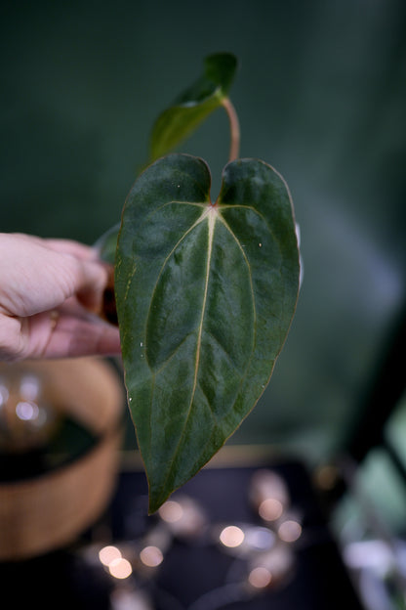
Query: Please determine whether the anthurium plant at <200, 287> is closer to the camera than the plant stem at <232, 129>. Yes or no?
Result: Yes.
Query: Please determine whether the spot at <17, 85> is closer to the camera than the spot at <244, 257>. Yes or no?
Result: No.
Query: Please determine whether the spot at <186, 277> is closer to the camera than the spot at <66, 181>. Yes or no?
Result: Yes.
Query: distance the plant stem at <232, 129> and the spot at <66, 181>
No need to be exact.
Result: Around 9 in.
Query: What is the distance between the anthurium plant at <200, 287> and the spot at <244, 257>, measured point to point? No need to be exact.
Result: Around 1 in.
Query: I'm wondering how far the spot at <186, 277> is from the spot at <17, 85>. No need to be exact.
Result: Around 11 in.
